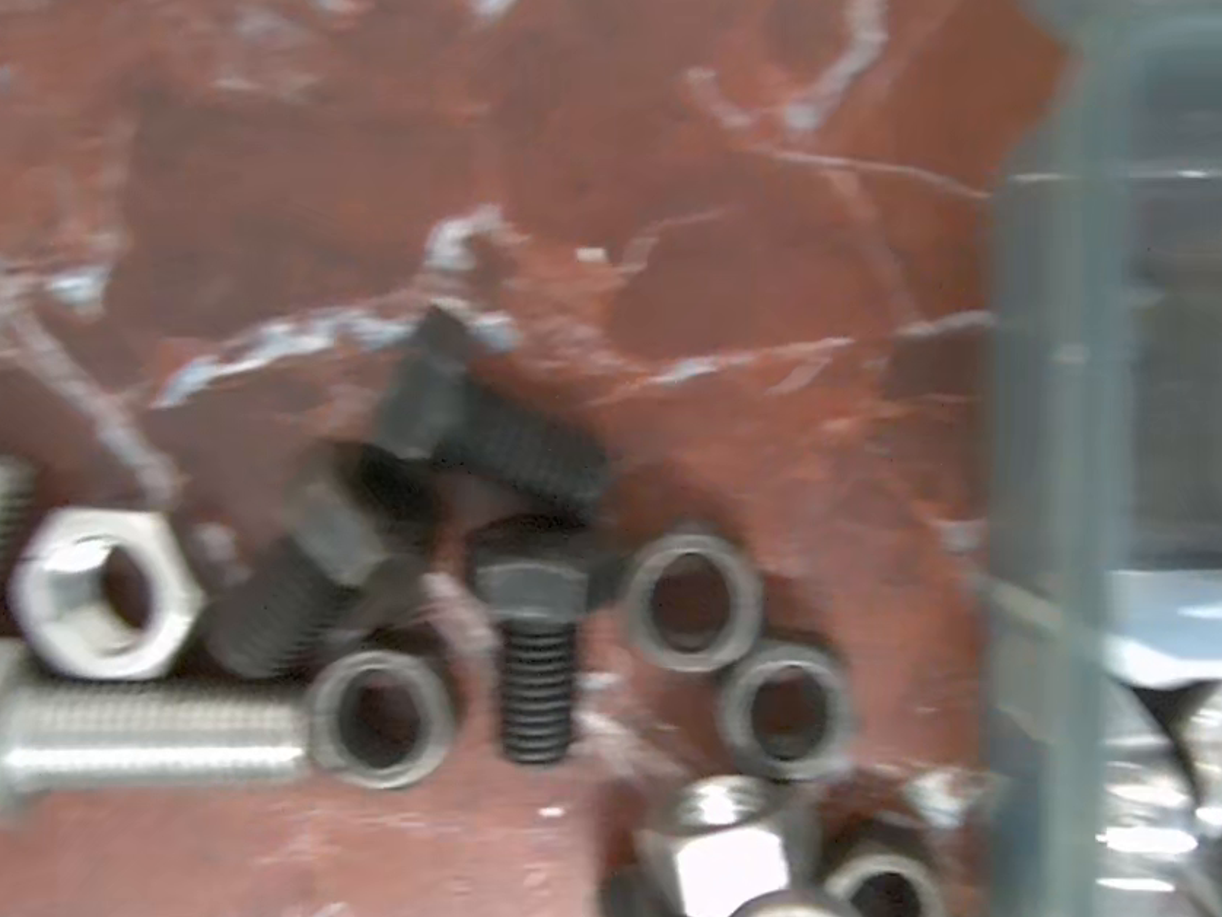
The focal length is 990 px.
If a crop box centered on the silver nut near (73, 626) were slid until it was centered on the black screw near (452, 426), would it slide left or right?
Right.

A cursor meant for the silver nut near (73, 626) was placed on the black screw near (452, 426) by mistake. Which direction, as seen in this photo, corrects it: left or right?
Left.

